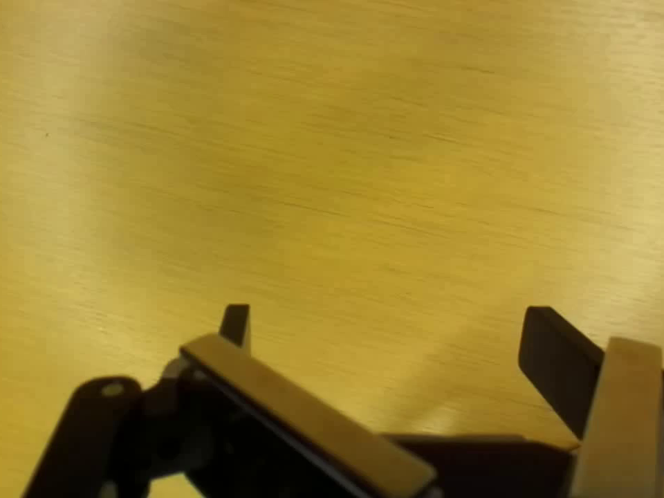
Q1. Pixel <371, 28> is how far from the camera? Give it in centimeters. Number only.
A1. 30.9

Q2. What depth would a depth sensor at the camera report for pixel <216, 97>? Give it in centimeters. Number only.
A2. 32.5

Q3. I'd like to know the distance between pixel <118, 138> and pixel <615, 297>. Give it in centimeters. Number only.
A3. 34.1

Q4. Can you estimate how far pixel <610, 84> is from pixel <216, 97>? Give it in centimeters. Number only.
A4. 23.6

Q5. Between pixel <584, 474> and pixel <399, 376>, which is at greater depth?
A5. pixel <399, 376>

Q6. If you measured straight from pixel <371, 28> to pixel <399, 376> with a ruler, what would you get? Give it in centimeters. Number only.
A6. 22.9

